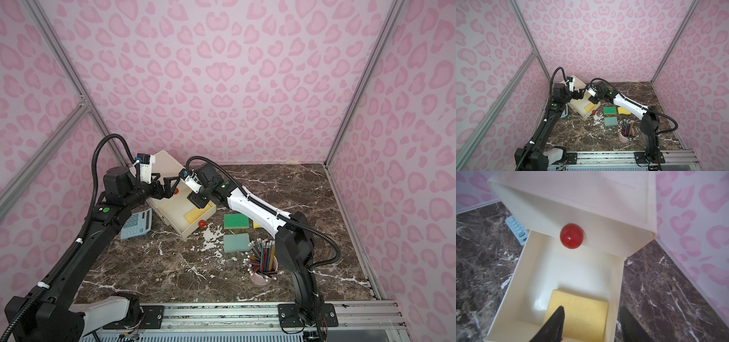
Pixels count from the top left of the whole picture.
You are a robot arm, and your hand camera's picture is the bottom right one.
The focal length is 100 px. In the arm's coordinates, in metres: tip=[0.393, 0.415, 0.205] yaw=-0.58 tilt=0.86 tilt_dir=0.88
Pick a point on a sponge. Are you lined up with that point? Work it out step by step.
Sponge: pixel (581, 313)
Spot straight below the gripper: (584, 305)
Offset right in the image ≈ -0.005 m
Offset up in the image ≈ -0.014 m
Image right, in the arm's axes = (cos(yaw), sin(yaw)) = (cos(-0.58), sin(-0.58)) = (0.836, -0.548)
Image up, in the arm's axes = (-sin(yaw), cos(yaw)) = (0.548, 0.836)
Move = offset right × image right + offset up × image up = -0.005 × (0.836, -0.548) + (-0.014) × (0.548, 0.836) = (-0.012, -0.009) m
Target = tip + move = (0.393, 0.415) + (-0.012, -0.009) = (0.381, 0.406) m
Distance to move = √((-0.012)² + (-0.009)²) = 0.015 m
Lined up (within 0.02 m)? 0.015 < 0.02, so yes
